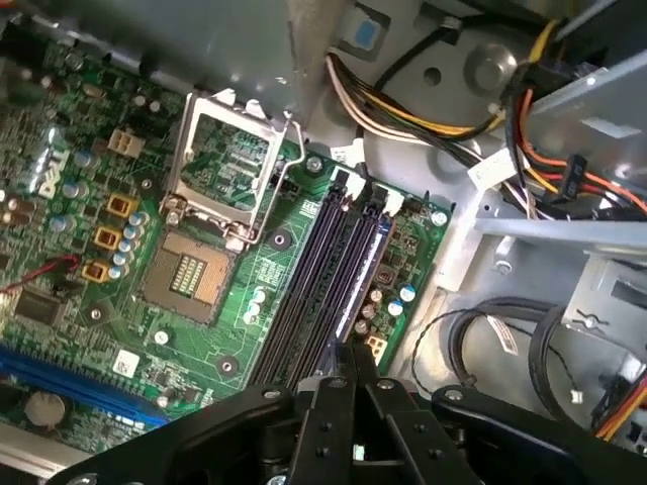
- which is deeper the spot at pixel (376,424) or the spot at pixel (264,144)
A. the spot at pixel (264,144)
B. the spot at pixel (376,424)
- A. the spot at pixel (264,144)
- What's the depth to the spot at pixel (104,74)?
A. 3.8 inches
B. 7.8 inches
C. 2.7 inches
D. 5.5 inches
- B. 7.8 inches
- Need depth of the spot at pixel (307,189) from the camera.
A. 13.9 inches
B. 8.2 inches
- B. 8.2 inches
